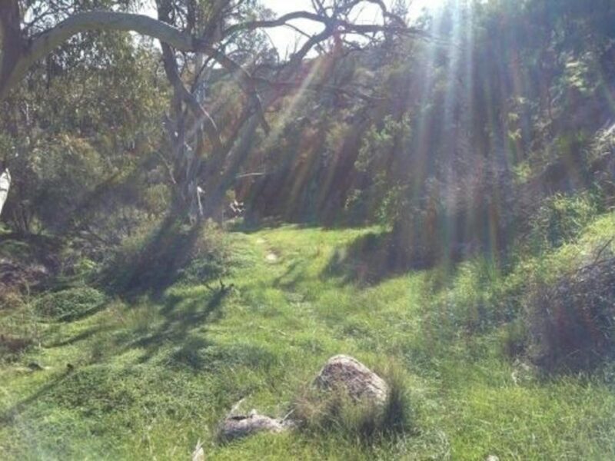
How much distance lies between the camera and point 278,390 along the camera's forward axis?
591 centimetres

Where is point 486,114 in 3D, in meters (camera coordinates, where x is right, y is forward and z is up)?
(4.35, 16.00, 2.82)

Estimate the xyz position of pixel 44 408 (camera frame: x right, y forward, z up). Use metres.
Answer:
(-2.40, 5.99, -1.62)

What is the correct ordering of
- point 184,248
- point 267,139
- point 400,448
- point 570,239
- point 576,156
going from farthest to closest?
point 267,139 → point 184,248 → point 576,156 → point 570,239 → point 400,448

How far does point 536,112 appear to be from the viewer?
14844 millimetres

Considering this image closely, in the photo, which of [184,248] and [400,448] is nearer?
[400,448]

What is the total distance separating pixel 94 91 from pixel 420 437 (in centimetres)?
871

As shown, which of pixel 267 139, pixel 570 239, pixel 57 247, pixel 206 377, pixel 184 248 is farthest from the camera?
pixel 267 139

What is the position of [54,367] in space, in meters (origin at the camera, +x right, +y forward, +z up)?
(-2.89, 7.49, -1.56)

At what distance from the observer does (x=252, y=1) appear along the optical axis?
580 inches

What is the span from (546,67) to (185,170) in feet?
32.2

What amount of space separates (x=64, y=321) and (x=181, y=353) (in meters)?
4.39

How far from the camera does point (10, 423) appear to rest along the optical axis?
5668 millimetres

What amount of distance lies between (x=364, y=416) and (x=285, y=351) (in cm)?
219

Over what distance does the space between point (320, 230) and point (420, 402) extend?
1490 cm

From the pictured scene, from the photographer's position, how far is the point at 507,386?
17.4ft

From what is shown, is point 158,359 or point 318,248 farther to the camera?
point 318,248

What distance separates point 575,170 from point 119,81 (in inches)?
287

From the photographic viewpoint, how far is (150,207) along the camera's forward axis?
22125mm

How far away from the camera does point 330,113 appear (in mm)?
30141

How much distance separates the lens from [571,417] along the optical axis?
4.43 meters

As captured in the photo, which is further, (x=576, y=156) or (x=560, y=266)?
(x=576, y=156)

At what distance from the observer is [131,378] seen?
6.47 m
